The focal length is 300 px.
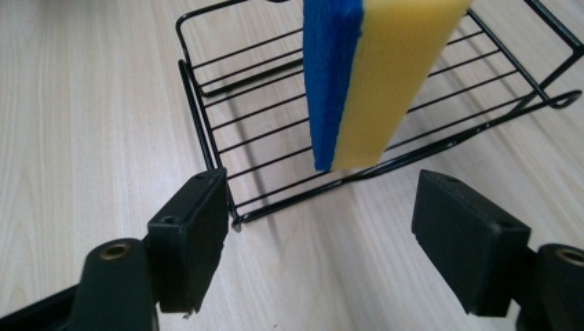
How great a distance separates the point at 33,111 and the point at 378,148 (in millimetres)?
285

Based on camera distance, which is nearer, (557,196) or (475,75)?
(557,196)

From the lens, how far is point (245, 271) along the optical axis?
0.185 metres

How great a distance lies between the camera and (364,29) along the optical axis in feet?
0.264

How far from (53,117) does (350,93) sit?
26.3 centimetres

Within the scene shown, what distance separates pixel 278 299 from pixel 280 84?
15.6 cm

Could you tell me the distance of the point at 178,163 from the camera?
0.219m

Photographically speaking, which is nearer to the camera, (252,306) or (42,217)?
(252,306)

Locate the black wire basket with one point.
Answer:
(207, 124)

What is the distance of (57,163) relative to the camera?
229 millimetres

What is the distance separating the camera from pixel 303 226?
0.193m

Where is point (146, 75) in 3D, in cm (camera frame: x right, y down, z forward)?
(-12.4, -7.7, 25.6)

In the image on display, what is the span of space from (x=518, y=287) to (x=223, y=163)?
0.594ft

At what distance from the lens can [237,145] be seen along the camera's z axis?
0.218m

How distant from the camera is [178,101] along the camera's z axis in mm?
241

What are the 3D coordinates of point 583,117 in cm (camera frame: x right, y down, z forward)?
(20.0, -3.2, 20.4)

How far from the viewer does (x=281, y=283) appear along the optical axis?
0.181 m

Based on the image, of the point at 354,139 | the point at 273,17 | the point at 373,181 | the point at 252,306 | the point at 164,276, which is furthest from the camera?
the point at 273,17
